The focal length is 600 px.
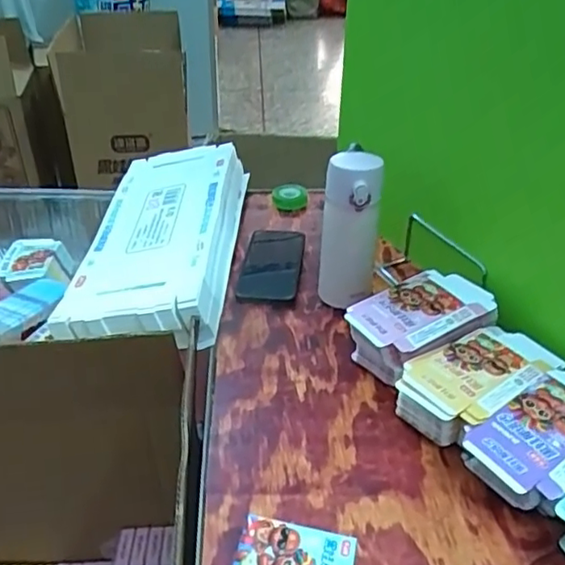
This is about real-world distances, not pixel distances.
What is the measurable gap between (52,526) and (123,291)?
454 millimetres

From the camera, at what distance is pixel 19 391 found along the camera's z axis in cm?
69.9

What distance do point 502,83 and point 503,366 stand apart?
618mm

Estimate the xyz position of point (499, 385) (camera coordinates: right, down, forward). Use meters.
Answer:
(0.207, 0.098, 0.576)

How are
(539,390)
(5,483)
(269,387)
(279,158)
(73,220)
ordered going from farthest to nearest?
(279,158) > (73,220) > (5,483) > (269,387) > (539,390)

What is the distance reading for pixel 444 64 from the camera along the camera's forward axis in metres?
0.93

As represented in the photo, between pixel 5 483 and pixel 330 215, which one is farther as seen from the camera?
pixel 5 483

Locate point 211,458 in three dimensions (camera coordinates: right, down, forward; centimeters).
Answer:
(-6.9, 16.9, 58.0)

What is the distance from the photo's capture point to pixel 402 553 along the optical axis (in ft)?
1.64

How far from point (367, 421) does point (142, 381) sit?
266 millimetres

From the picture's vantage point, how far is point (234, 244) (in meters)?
0.86

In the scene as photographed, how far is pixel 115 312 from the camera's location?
0.70 meters

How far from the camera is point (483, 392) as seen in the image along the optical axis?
56.8cm

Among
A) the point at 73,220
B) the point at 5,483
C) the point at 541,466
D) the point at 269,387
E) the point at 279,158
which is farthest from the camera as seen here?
the point at 279,158

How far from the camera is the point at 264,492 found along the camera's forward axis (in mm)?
545

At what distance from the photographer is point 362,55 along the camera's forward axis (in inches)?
33.67

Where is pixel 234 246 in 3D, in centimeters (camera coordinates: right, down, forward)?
(-6.8, -5.1, 85.5)

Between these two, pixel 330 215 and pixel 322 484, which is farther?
pixel 330 215

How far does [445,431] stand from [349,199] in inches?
10.68

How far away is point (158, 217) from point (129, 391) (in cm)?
27.8

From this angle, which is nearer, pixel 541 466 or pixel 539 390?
pixel 541 466

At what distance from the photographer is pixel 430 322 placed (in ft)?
2.10

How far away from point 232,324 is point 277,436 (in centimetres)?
18.5
